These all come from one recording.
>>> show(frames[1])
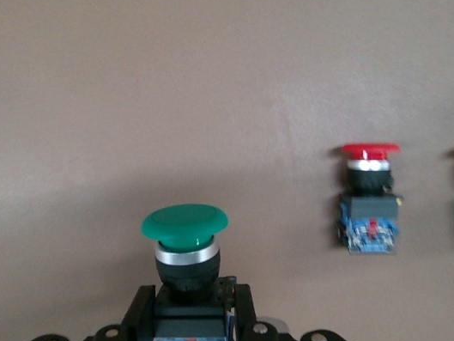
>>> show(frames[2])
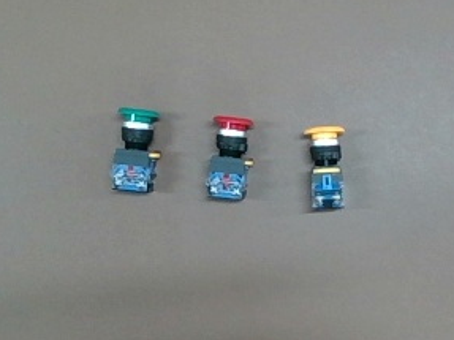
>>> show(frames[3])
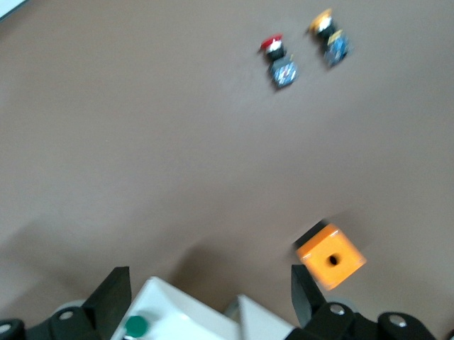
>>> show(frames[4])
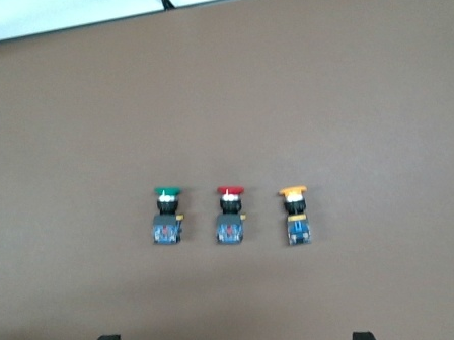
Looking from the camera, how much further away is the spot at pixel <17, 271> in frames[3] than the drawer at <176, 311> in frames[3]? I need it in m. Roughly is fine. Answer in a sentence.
Seen from the camera, the spot at pixel <17, 271> in frames[3] lies further off than the drawer at <176, 311> in frames[3] by about 0.08 m.

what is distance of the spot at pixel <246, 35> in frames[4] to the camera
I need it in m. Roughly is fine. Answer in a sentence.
The spot at pixel <246, 35> in frames[4] is at a depth of 0.59 m.

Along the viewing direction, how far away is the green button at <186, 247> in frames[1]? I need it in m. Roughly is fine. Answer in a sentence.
Looking through the camera, the green button at <186, 247> in frames[1] is about 0.14 m away.

